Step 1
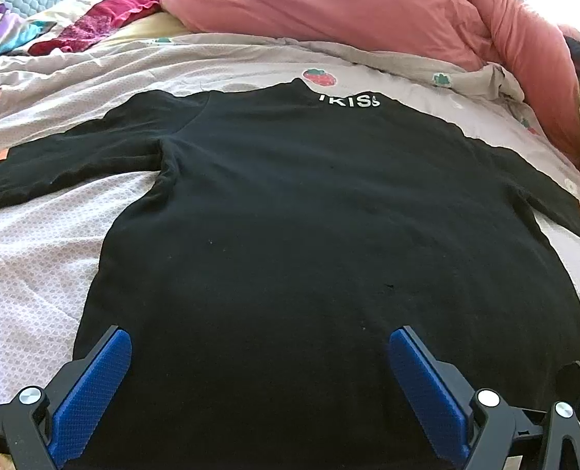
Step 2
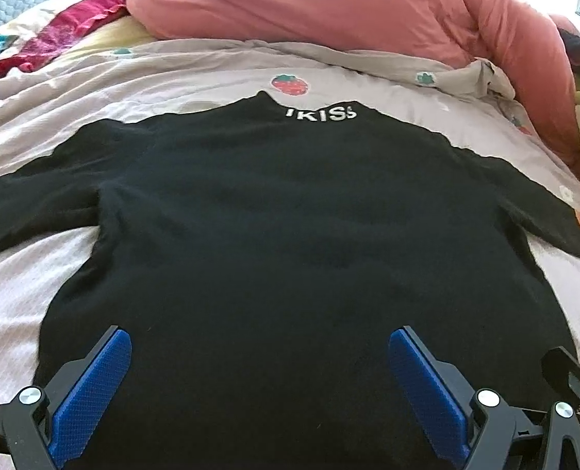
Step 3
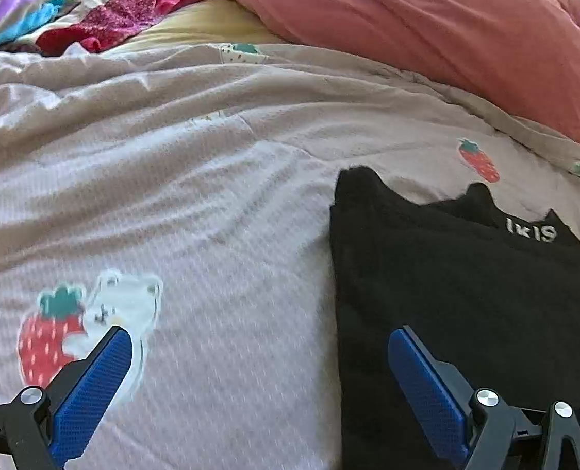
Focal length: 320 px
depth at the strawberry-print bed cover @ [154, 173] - 0.218 metres.
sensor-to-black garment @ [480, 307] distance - 0.172 metres.
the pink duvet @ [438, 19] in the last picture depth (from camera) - 0.325 metres.
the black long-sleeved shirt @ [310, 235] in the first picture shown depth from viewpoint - 0.223 metres.
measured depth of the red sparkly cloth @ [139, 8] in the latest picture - 0.461 metres.
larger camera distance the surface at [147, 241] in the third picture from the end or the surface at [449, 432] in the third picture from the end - The surface at [147, 241] in the third picture from the end.
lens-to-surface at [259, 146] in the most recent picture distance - 0.258 metres.
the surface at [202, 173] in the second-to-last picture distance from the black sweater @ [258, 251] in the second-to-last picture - 0.100 metres.
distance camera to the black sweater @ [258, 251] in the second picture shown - 0.224 metres.
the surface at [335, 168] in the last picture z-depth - 0.258 metres.
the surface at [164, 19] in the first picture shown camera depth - 0.720 metres.
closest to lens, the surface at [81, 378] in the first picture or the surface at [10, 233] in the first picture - The surface at [81, 378] in the first picture.
